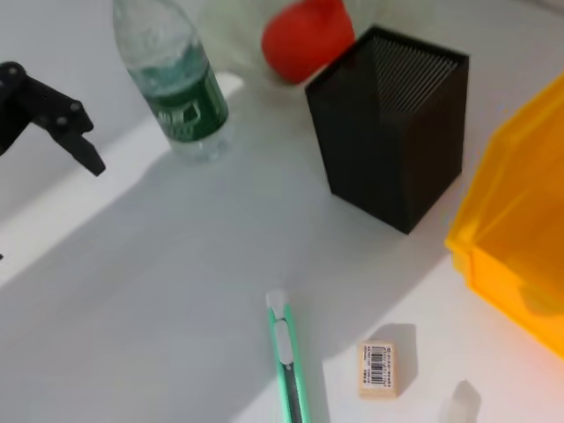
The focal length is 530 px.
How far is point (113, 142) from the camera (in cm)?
50.9
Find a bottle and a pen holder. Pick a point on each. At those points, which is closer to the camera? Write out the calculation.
Bottle: at (157, 40), depth ≈ 37.1 cm
Pen holder: at (389, 101), depth ≈ 33.4 cm
Compare the depths: 33.4 < 37.1
Answer: pen holder
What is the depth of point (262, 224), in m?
0.411
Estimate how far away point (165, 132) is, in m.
0.443
